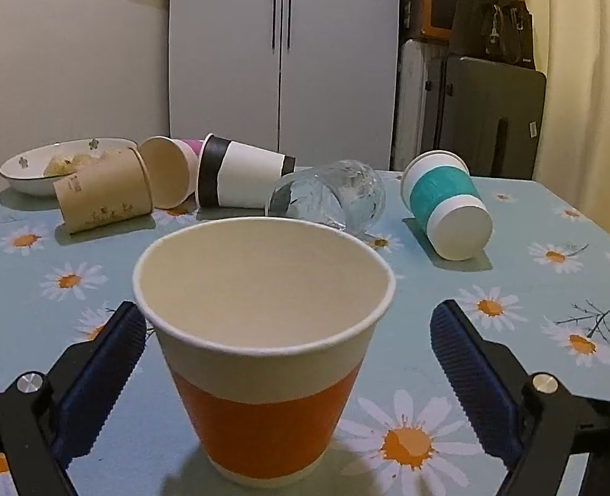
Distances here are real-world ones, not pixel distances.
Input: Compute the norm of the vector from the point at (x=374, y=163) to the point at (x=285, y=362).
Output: 165.0 cm
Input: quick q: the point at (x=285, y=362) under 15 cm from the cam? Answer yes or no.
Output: yes
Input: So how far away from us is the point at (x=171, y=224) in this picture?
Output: 34.0 cm
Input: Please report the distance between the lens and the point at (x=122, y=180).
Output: 30.5 cm
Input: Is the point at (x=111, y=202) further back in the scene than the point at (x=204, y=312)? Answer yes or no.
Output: yes
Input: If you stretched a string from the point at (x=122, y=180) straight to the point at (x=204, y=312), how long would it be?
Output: 22.9 cm
